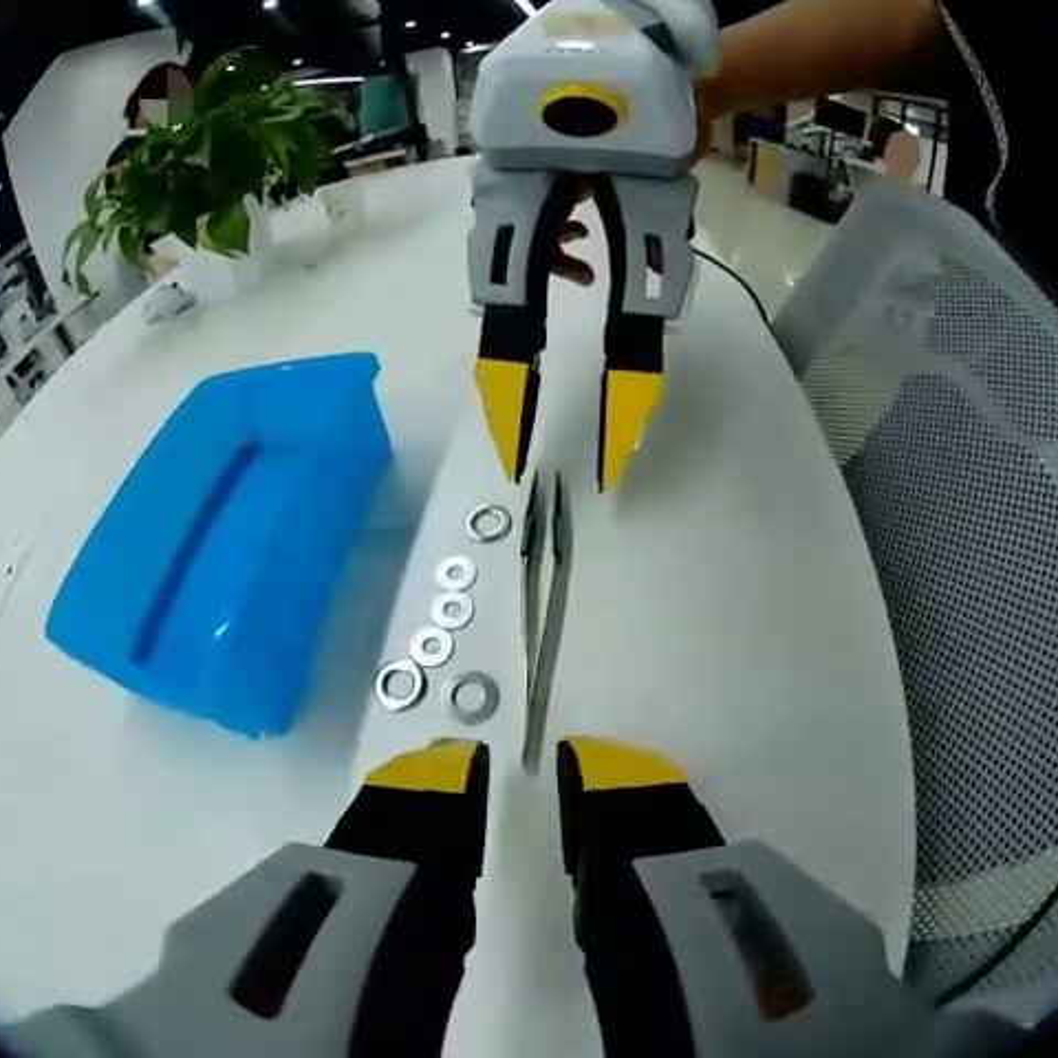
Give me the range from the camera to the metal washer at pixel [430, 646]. 163 millimeters
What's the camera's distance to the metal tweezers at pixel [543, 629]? 164 millimeters
